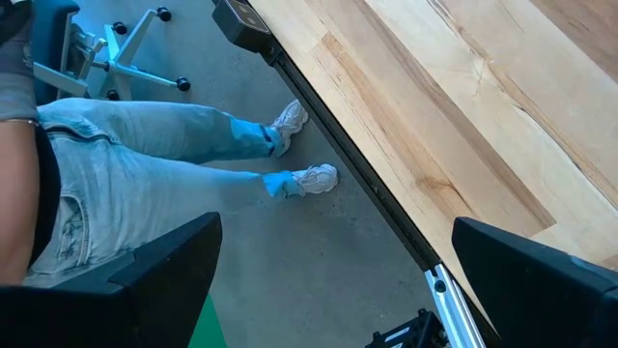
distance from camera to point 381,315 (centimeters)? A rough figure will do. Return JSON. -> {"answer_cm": 119}
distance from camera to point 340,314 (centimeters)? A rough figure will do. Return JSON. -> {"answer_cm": 128}
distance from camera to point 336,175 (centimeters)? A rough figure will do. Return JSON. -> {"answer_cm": 120}
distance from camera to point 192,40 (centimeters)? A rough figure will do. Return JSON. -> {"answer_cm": 159}
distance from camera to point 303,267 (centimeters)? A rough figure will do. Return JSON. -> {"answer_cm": 135}
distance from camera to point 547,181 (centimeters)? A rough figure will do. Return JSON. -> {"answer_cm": 25}
